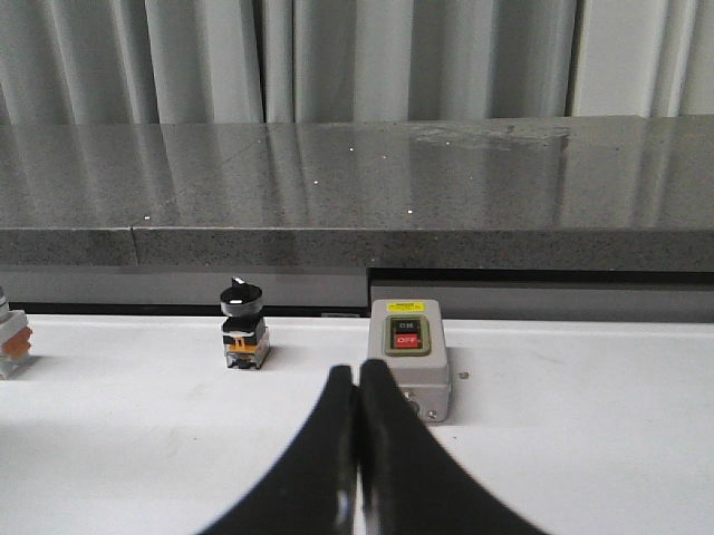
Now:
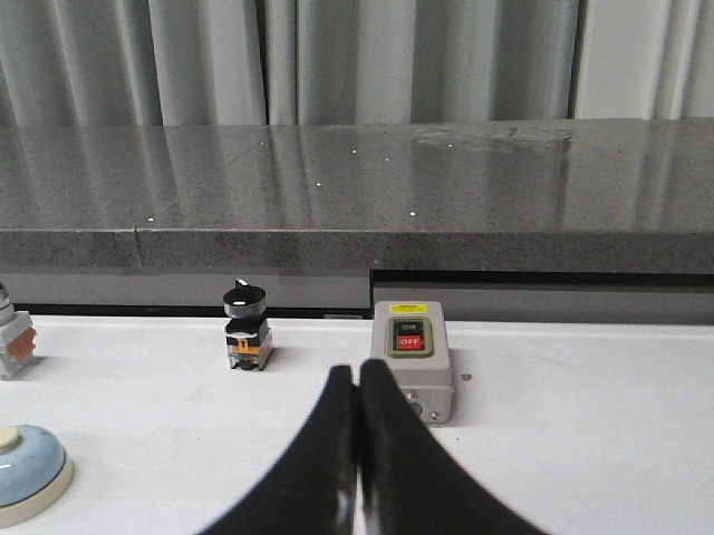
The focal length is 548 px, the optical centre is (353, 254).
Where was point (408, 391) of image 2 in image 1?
[406, 390]
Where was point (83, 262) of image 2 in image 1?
[79, 261]
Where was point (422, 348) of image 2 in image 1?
[419, 346]
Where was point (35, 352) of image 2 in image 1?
[31, 352]
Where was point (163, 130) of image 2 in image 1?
[160, 129]
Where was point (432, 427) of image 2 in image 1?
[430, 426]
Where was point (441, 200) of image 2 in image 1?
[438, 198]
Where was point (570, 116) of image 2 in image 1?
[568, 114]
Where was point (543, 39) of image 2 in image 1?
[541, 37]
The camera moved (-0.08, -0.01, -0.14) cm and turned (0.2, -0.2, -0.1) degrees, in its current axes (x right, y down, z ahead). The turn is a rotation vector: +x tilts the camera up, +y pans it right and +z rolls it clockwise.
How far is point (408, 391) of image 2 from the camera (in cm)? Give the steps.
Same point in image 1: (406, 390)
Lens distortion: small
Corrected for the turn = (406, 390) rotated by (-0.2, 0.2, 0.1) degrees = (408, 392)
Parallax in y = 392 - 391 = 1 px, too small to triangulate
Estimated depth: about 38.4 cm
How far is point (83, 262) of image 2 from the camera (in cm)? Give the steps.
Same point in image 1: (79, 261)
Lens distortion: small
Corrected for the turn = (79, 261) rotated by (-0.2, 0.2, 0.1) degrees = (81, 262)
Parallax in x = 81 - 83 = -2 px, too small to triangulate
Estimated depth: about 53.7 cm
